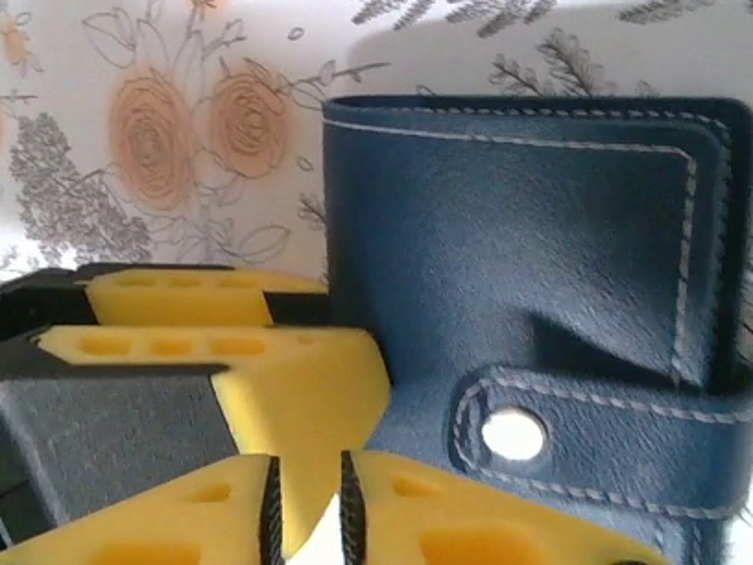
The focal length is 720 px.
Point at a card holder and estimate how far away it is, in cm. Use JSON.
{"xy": [537, 255], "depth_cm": 11.8}
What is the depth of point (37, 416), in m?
0.112
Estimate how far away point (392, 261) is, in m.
0.136
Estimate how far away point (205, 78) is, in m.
0.187
